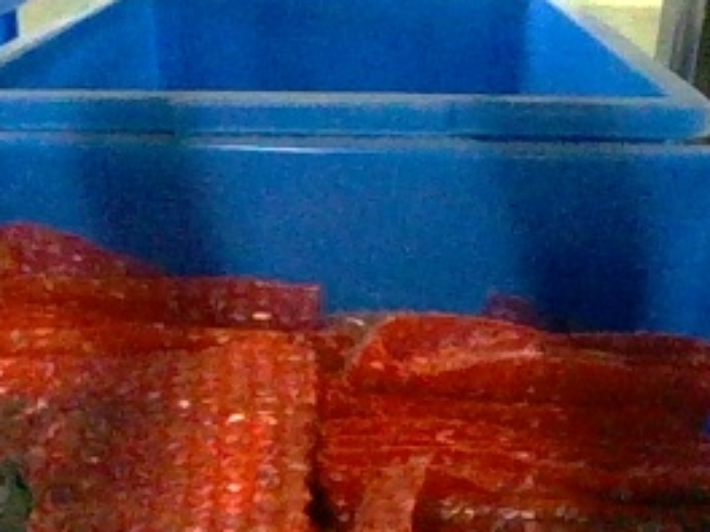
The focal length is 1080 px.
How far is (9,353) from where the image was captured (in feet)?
1.321

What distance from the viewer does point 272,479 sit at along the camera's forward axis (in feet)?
1.099

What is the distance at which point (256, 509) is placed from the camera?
1.068 feet

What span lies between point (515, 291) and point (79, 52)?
0.358m

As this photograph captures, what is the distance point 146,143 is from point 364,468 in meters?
0.180

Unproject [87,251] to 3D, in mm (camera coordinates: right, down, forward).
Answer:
(-107, -6, 432)

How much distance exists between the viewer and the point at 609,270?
1.540ft

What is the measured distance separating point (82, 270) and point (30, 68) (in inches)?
8.26

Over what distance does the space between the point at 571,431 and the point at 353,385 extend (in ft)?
0.254

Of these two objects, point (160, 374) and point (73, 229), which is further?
point (73, 229)

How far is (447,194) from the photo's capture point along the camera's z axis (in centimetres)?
46.1

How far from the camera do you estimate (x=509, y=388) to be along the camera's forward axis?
0.378 m

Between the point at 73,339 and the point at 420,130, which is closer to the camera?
the point at 73,339

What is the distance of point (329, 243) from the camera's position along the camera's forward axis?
0.468 m

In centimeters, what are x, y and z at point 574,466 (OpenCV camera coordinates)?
(7.3, 6.7, 36.0)

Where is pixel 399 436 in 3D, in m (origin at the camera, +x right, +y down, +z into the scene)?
(0.015, 0.058, 0.369)

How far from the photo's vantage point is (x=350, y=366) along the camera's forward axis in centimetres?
38.0

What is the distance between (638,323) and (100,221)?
23.8cm

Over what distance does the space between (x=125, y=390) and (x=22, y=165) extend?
13.2 centimetres

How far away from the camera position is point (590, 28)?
2.237ft
